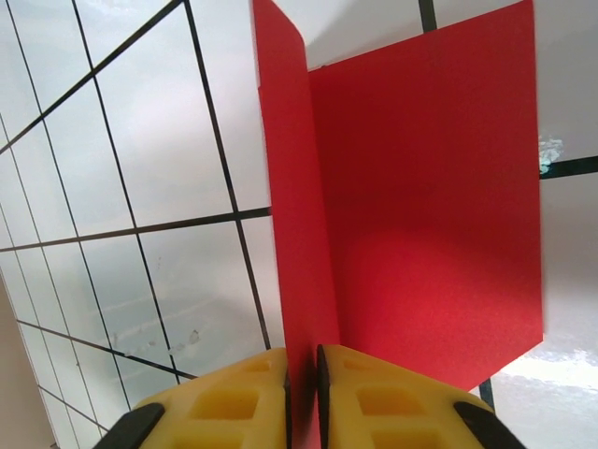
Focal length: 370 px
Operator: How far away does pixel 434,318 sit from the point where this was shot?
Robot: about 11.5 cm
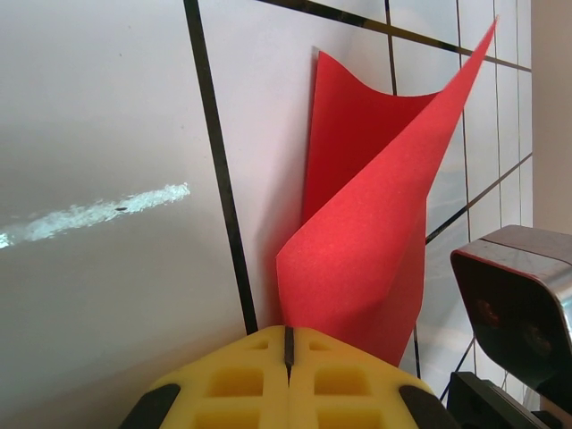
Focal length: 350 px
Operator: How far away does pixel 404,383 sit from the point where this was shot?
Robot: about 6.4 cm
